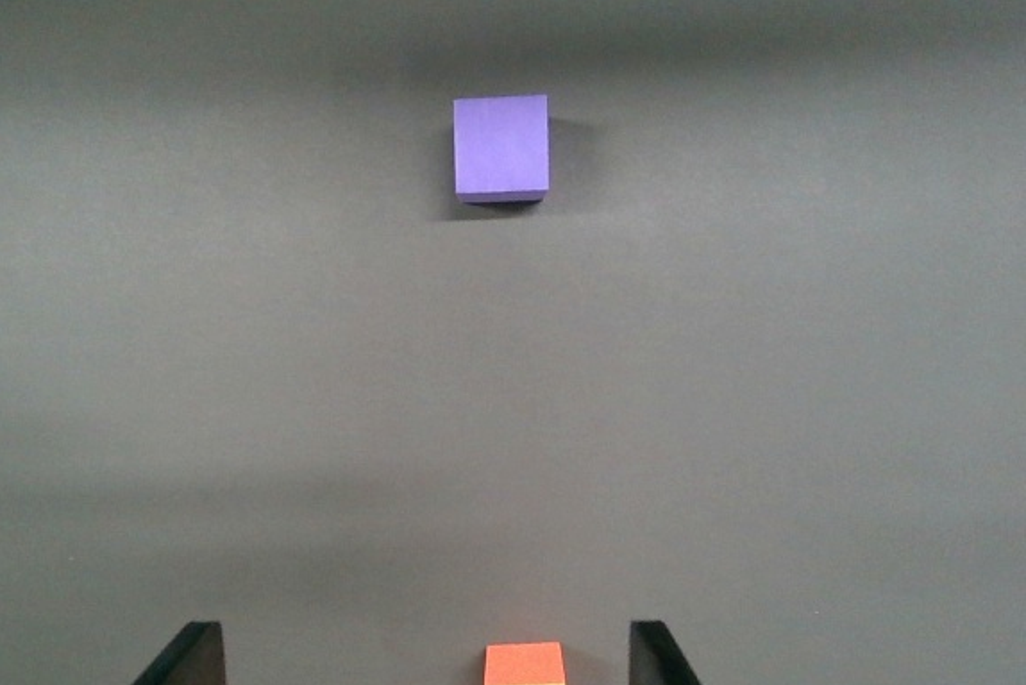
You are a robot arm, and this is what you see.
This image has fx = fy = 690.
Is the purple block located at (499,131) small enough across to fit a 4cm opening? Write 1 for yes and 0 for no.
0
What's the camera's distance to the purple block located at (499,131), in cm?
44.8cm
